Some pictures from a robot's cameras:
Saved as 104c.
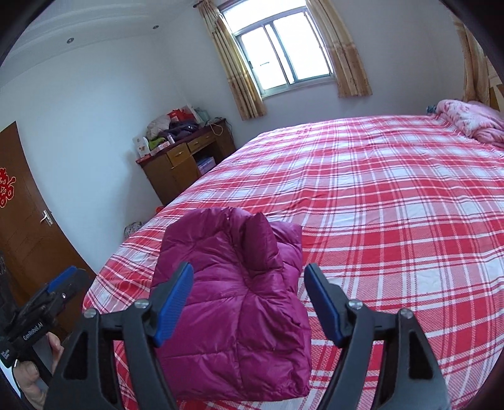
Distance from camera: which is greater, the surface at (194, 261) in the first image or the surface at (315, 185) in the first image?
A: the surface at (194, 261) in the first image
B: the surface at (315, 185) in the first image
B
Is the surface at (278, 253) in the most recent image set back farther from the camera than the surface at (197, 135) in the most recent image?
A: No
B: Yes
A
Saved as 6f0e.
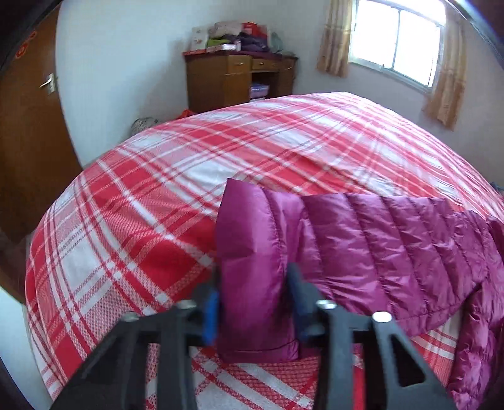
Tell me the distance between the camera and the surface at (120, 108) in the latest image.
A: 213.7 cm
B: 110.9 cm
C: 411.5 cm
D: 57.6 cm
B
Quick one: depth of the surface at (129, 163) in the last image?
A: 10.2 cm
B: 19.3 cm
B
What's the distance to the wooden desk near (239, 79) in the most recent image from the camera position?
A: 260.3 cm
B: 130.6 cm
B
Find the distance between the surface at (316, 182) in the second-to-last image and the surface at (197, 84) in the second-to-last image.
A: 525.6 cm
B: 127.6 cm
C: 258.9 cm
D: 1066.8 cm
C
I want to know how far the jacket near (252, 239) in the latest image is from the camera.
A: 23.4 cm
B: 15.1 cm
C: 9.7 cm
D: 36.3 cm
C
